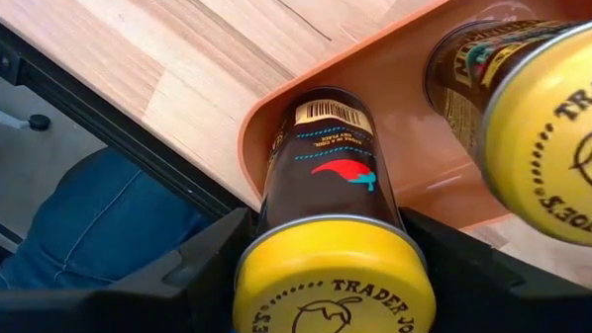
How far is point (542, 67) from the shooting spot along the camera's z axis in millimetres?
70

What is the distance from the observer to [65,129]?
3.470ft

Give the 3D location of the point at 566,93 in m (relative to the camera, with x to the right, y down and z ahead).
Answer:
(0.059, -0.016, 0.069)

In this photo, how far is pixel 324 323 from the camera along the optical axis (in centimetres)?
7.5

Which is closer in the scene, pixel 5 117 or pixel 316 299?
pixel 316 299

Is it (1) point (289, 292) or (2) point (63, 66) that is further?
(2) point (63, 66)

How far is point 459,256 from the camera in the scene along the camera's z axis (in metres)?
0.073

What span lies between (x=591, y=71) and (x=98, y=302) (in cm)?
9.6

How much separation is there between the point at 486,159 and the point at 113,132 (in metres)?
0.234

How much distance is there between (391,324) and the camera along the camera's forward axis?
7.5cm

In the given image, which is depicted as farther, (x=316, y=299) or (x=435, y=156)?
(x=435, y=156)

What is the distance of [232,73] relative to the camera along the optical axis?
0.195 metres

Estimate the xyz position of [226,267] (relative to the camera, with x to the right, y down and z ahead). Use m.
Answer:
(-0.016, 0.023, 0.074)

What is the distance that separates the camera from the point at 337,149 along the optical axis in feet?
0.360

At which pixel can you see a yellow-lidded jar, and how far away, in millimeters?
(332, 254), 68 millimeters

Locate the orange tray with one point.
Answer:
[399,153]

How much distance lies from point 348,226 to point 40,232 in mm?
531

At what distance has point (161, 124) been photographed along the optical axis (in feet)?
0.723

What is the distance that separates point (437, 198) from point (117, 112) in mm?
219
